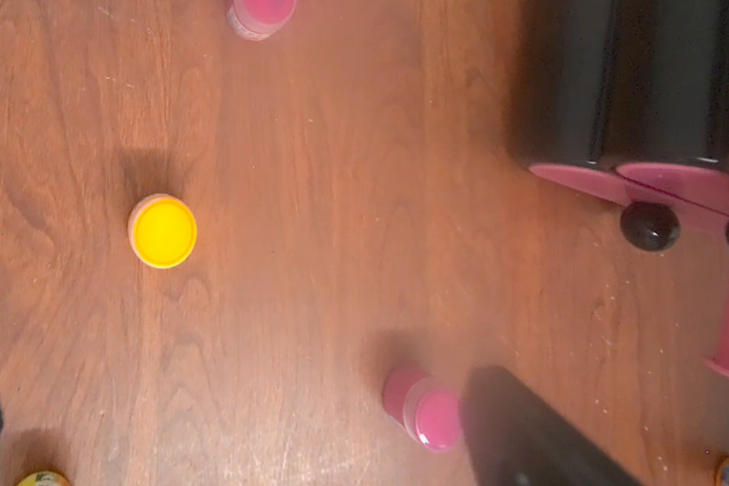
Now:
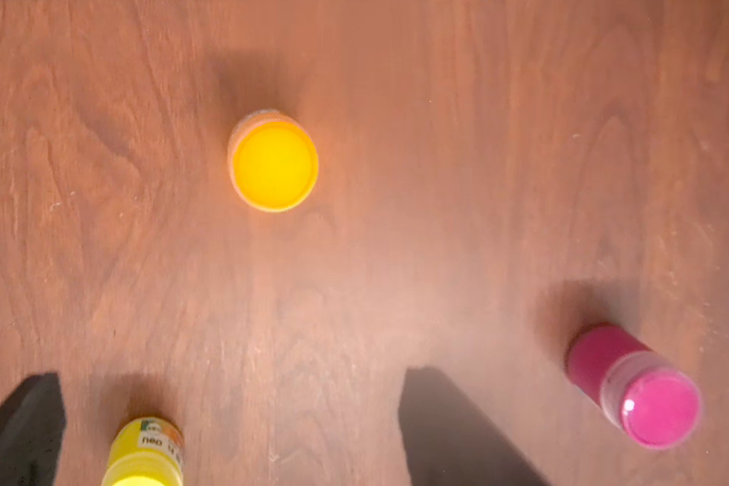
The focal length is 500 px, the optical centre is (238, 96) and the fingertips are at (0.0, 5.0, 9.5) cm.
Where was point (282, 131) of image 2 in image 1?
[171, 206]
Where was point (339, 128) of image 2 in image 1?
[214, 210]
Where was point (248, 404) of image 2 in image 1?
[134, 453]
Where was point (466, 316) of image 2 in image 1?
[309, 361]
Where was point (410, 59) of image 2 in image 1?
[264, 160]
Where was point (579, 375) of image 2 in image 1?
[392, 407]
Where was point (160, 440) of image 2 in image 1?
out of view
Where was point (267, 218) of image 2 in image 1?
[157, 279]
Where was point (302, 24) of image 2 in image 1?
[187, 132]
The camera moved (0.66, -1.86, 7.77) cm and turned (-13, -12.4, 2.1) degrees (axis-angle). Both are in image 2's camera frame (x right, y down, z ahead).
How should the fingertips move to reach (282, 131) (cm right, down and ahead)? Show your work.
Match in image 1: (171, 206)
Lens distortion: small, but non-square pixels can throw off triangulation
Estimated depth ≈ 19.0 cm
Right of the camera = (x − centre x) × depth ÷ focal length = (282 − 238) × 19.0 ÷ 500 = 1.7 cm
Down from the camera = (y − centre y) × depth ÷ focal length = (131 − 96) × 19.0 ÷ 500 = 1.3 cm
Offset = (right, down, depth) − fingertips = (1.7, 1.3, 19.0) − (0.0, 5.0, 9.5) = (1.7, -3.7, 9.5) cm
Is that point where the fingertips would close? no
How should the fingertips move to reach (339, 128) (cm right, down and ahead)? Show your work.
Match in image 1: (214, 210)
Lens distortion: small, but non-square pixels can throw off triangulation
Estimated depth ≈ 22.0 cm
Right of the camera = (x − centre x) × depth ÷ focal length = (339 − 238) × 22.0 ÷ 500 = 4.4 cm
Down from the camera = (y − centre y) × depth ÷ focal length = (128 − 96) × 22.0 ÷ 500 = 1.4 cm
Offset = (right, down, depth) − fingertips = (4.4, 1.4, 22.0) − (0.0, 5.0, 9.5) = (4.4, -3.6, 12.5) cm
Is that point where the fingertips would close? no
